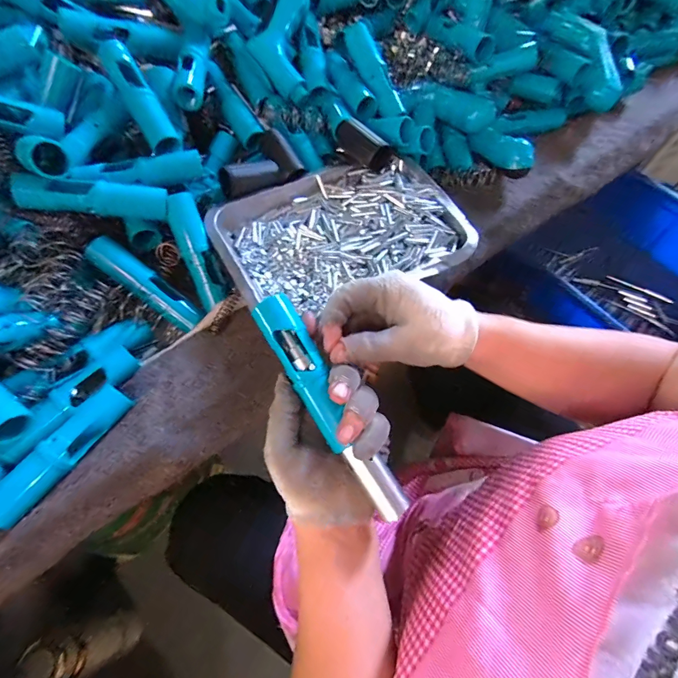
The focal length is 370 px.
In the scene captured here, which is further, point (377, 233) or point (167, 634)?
point (167, 634)

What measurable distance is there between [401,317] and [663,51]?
2.351ft

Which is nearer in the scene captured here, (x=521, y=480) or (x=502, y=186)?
(x=521, y=480)

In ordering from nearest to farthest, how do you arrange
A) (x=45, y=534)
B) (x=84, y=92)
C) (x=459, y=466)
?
(x=45, y=534), (x=84, y=92), (x=459, y=466)

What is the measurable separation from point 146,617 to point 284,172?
0.922 m

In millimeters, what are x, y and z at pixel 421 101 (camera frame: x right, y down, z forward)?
(106, -304, 479)

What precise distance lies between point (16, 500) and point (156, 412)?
0.360ft

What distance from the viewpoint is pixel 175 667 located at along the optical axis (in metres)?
0.758

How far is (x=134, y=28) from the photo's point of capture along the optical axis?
0.416 meters

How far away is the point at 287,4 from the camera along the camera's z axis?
0.447m

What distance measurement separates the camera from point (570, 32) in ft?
1.626

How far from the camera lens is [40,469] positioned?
11.36 inches

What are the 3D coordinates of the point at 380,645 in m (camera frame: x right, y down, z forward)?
(0.029, 0.208, 0.255)

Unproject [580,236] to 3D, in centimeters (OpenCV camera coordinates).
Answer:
(52.1, -22.1, 80.6)

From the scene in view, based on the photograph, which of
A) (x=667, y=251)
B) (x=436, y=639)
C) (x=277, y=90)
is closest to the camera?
(x=436, y=639)

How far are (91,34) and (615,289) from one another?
3.114ft

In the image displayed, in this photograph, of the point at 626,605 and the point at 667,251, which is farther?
the point at 667,251

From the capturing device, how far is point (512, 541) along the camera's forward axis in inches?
8.96

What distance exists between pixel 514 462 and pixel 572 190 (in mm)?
402

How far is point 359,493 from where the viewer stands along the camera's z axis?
26.1cm

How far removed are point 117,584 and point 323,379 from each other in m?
0.856

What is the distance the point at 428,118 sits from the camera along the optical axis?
0.490 m

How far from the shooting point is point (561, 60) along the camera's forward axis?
0.493 m
